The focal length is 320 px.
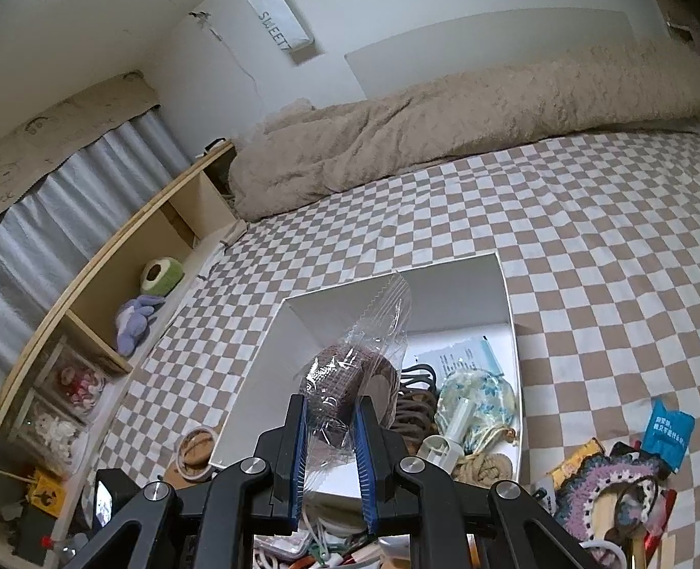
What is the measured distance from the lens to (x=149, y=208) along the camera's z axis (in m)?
0.82

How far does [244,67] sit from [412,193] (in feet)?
2.98

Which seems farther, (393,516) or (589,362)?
(589,362)

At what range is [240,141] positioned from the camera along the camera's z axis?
1.16 meters

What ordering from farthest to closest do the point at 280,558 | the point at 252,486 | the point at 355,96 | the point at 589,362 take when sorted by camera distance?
the point at 355,96 > the point at 589,362 > the point at 280,558 > the point at 252,486

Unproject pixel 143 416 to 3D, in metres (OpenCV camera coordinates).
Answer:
(-0.471, 0.289, 0.567)

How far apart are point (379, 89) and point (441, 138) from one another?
0.39m

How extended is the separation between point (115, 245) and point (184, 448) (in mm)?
624

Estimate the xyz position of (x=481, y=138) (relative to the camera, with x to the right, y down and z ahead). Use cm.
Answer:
(36.3, -41.0, 76.1)

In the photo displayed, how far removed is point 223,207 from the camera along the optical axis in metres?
1.13

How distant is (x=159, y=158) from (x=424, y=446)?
1.50 meters

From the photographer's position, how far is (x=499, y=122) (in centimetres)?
72.1

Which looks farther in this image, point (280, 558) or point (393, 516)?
point (280, 558)

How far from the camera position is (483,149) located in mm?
781

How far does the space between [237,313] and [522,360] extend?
620mm

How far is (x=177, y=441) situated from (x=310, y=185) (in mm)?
827

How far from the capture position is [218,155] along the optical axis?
3.645ft

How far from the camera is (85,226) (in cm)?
84.4

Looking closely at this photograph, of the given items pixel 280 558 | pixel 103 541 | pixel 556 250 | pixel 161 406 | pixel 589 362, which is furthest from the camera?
pixel 161 406

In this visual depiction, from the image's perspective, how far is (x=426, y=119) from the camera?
0.84m

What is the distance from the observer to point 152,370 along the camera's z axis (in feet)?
2.29

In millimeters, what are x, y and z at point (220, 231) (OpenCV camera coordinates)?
(-505, -218, 1170)

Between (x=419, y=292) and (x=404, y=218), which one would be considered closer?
(x=419, y=292)
